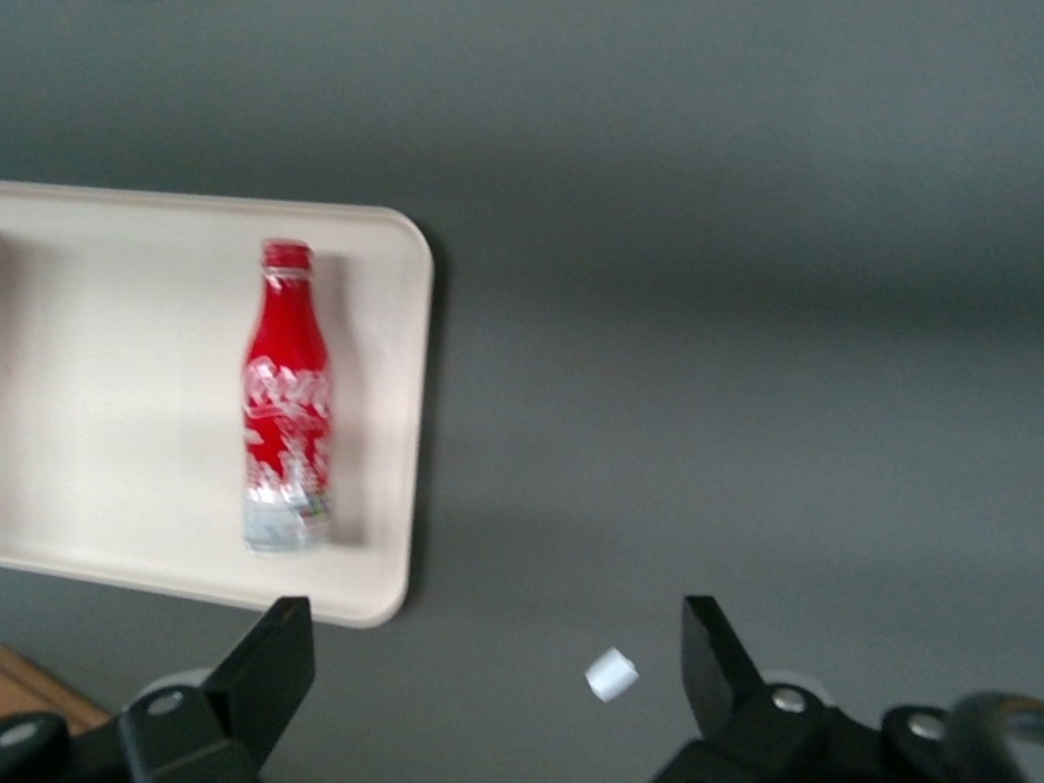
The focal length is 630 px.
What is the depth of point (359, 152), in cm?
40.5
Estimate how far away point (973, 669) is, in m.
0.37
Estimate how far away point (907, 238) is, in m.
0.36
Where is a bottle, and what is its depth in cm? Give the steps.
Location: (287, 387)
Edges: (287, 240), (287, 552)
Size in pixels = 552 - 240 = 312 px
Actual size ≈ 19.0 cm
Depth = focal length * actual size / size in pixels = 630 * 19.0 / 312 = 38.4 cm
